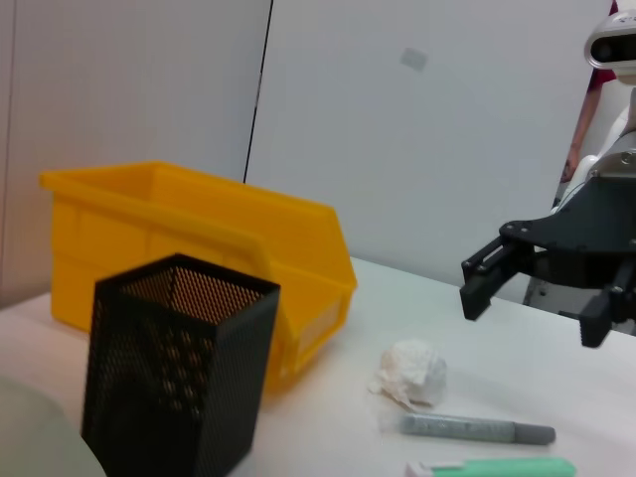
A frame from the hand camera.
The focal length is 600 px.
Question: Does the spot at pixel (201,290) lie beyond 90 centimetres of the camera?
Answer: No.

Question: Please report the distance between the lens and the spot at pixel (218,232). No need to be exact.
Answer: Approximately 39 centimetres.

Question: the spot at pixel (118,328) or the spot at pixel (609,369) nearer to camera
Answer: The spot at pixel (118,328).

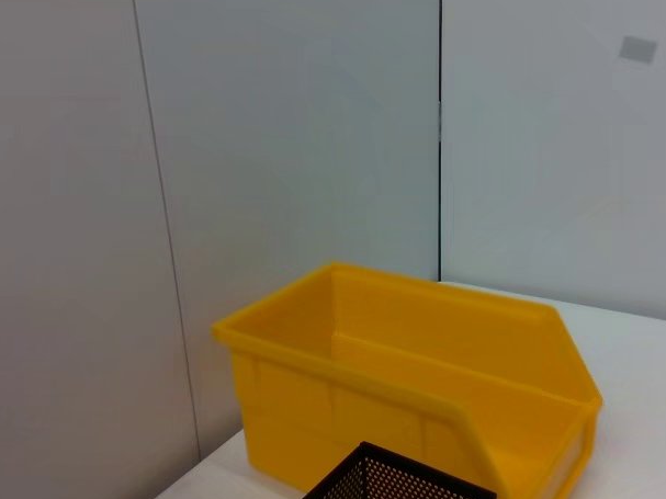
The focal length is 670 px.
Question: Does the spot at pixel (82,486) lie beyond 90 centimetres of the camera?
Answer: No.

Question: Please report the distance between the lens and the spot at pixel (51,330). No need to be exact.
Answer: Approximately 40 centimetres.

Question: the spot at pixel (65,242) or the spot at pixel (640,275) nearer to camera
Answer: The spot at pixel (65,242).

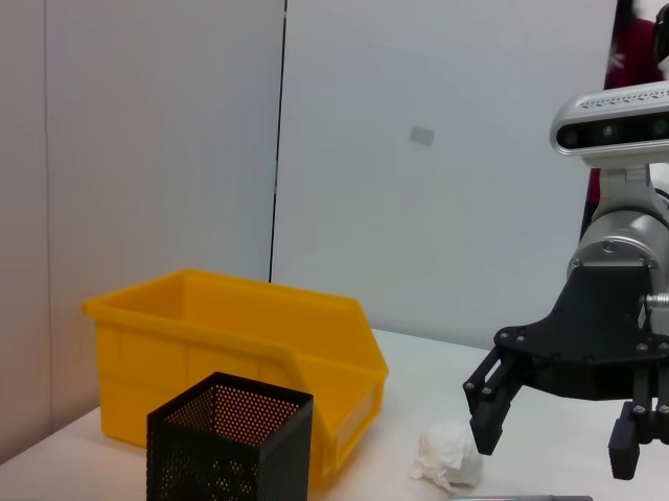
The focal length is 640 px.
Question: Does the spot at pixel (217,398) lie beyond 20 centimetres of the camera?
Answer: Yes.

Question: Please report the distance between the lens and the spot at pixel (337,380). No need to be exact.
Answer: Approximately 56 centimetres.

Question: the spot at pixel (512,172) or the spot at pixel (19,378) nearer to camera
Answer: The spot at pixel (19,378).

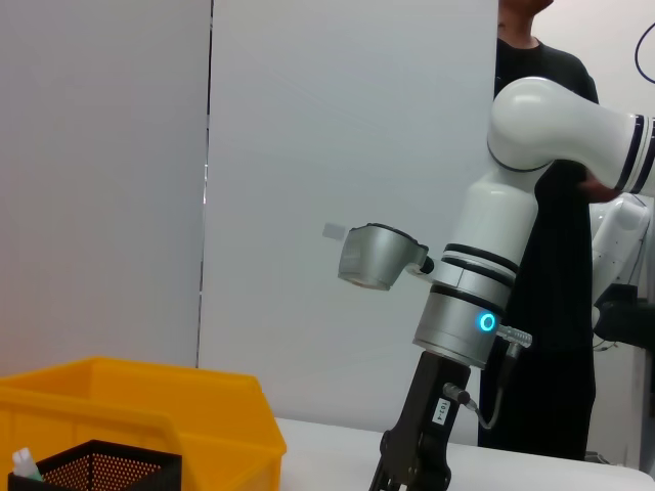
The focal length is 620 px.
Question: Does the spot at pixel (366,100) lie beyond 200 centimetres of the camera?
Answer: No.

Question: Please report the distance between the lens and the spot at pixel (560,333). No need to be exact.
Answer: Approximately 113 centimetres.

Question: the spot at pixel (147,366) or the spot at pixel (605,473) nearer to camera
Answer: The spot at pixel (147,366).

